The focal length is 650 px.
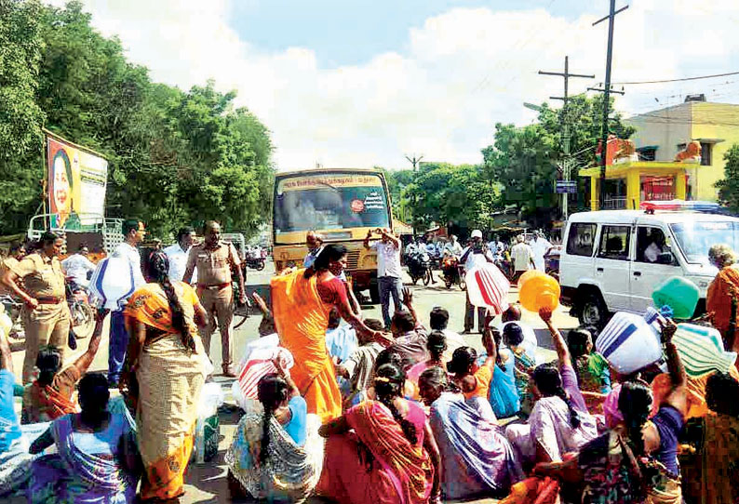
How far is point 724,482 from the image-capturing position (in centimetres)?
313

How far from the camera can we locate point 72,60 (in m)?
27.6

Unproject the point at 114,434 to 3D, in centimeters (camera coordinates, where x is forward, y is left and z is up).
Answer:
(365, 143, -102)

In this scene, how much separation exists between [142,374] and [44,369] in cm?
75

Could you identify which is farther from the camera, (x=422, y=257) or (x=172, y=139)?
(x=172, y=139)

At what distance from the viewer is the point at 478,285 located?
6.48 m

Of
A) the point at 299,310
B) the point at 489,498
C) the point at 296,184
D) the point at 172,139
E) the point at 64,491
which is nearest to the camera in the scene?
the point at 64,491

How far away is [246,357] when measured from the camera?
5.02 metres

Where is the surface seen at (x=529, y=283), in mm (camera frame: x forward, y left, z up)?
(5414, -1324, -259)

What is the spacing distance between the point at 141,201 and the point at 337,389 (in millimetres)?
31319

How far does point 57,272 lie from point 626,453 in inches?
245

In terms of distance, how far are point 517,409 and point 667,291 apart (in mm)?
1624

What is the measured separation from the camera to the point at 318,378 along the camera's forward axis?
511 centimetres

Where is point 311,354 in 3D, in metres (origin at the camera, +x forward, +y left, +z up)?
(5.10, 0.45, -0.80)

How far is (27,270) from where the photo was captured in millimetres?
6852

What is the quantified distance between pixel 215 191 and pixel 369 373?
32340 millimetres

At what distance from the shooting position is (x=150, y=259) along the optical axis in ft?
14.1

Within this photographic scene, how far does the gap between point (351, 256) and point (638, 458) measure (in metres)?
10.6

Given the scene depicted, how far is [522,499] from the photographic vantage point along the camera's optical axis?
3484 mm

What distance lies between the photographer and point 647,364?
3.78m

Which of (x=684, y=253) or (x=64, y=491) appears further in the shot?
(x=684, y=253)

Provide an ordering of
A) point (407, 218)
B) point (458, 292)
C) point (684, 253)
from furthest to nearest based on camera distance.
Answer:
point (407, 218)
point (458, 292)
point (684, 253)

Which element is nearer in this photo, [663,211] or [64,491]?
[64,491]
